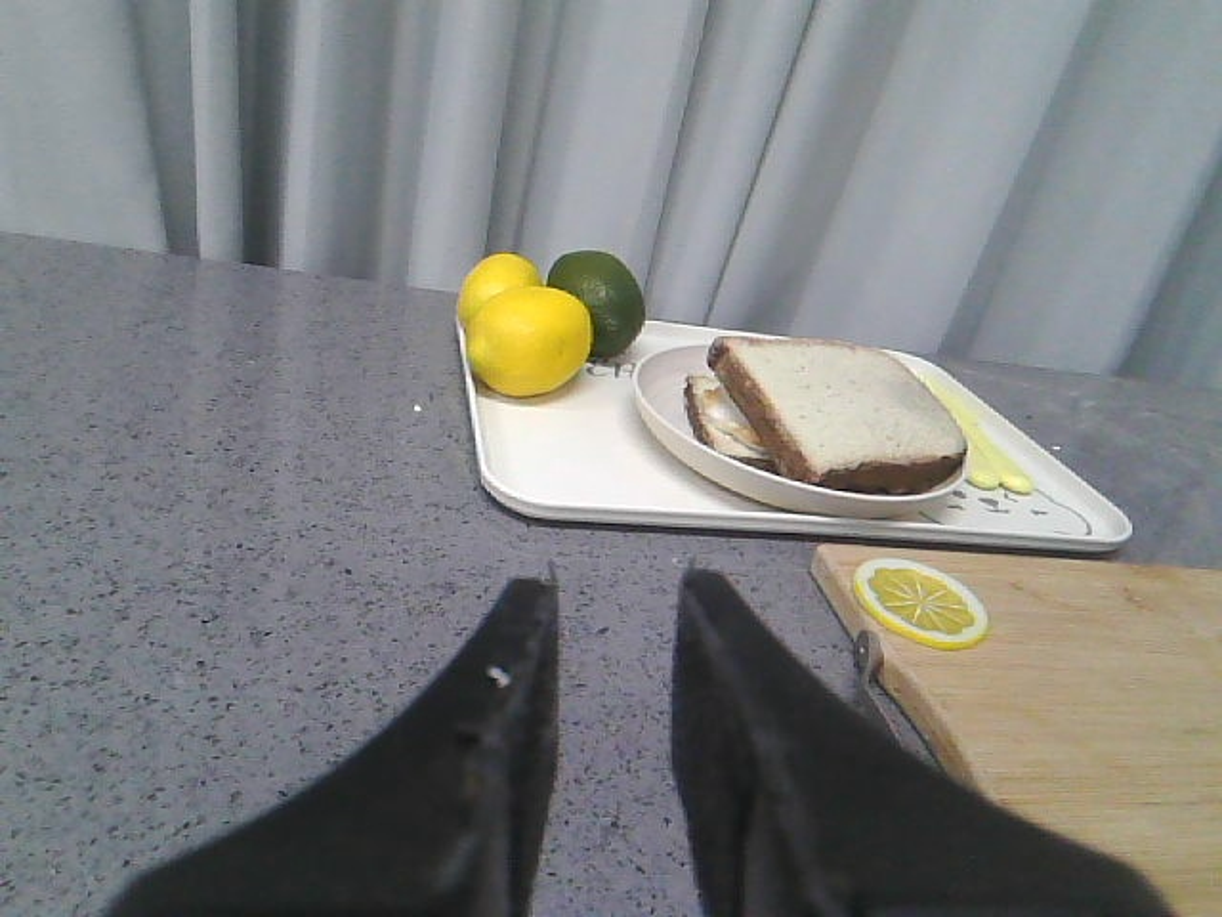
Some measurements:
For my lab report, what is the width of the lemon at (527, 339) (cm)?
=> 7.4 cm
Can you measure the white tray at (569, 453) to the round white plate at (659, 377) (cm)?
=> 12.4 cm
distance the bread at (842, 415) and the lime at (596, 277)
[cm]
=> 18.8 cm
